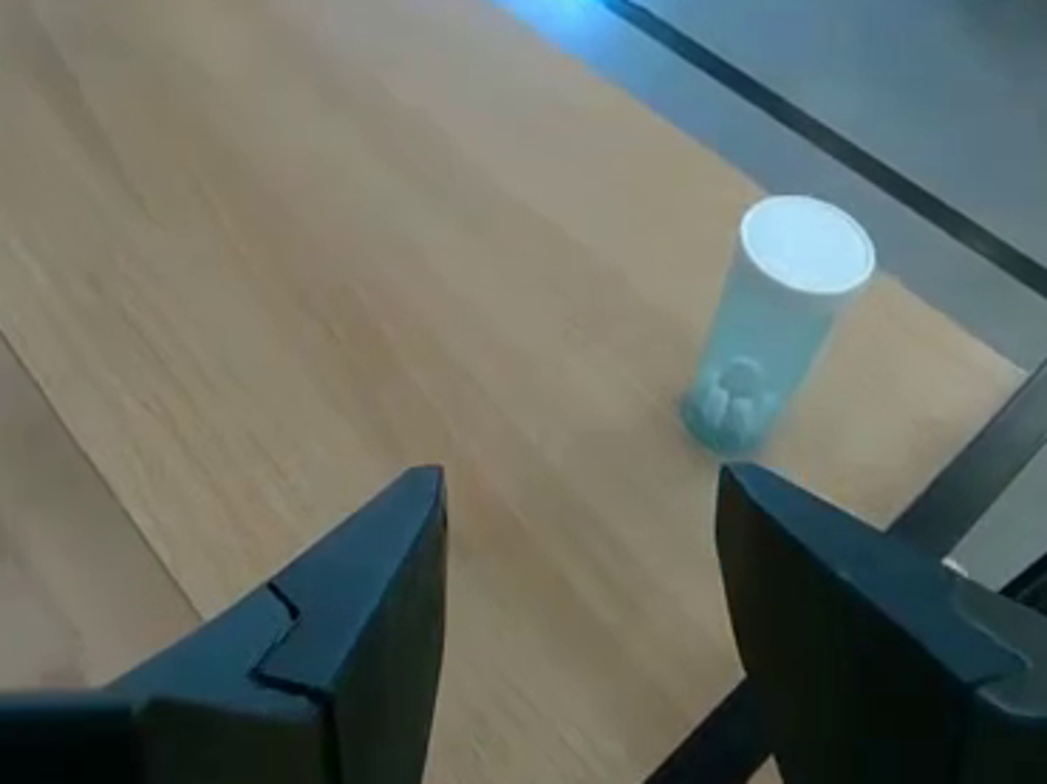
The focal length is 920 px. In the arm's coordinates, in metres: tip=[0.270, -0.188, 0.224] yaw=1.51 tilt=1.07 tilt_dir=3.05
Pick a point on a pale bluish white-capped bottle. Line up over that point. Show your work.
Pale bluish white-capped bottle: pixel (776, 326)
Spot straight below the gripper: (539, 735)
Error right in the picture ≈ 0.043 m
Error up in the picture ≈ 0.064 m
Picture right, in the arm's axes = (cos(yaw), sin(yaw)) = (cos(1.51), sin(1.51)) = (0.061, 0.998)
Picture up, in the arm's axes = (-sin(yaw), cos(yaw)) = (-0.998, 0.061)
Move = error right * picture right + error up * picture up = 0.043 * (0.061, 0.998) + 0.064 * (-0.998, 0.061) = (-0.061, 0.047) m
New position = tip + move = (0.270, -0.188) + (-0.061, 0.047) = (0.209, -0.141) m
Distance to move = sqrt((-0.061)^2 + 0.047^2) = 0.077 m
Lined up before the move (within 0.02 m)? 0.077 >= 0.02, so no
